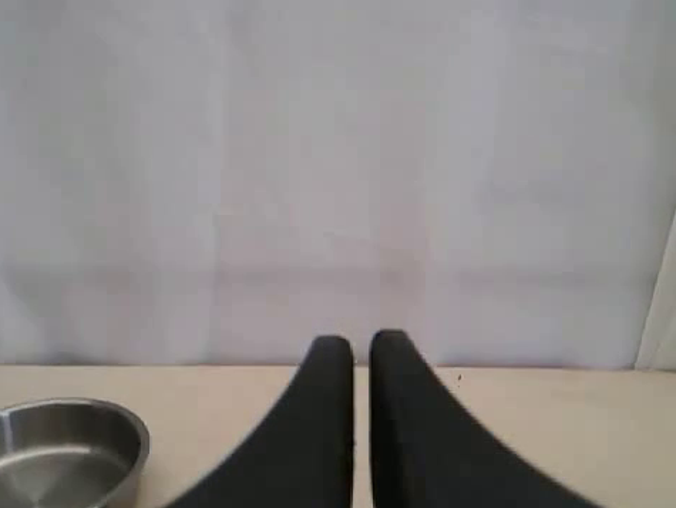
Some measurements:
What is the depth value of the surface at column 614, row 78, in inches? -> 26.7 in
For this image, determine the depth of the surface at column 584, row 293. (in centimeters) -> 76.0 cm
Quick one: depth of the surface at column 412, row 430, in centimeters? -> 8.4 cm
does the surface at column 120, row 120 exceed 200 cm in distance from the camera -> nope
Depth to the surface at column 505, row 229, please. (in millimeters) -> 733 mm
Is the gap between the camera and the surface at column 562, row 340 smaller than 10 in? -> nope
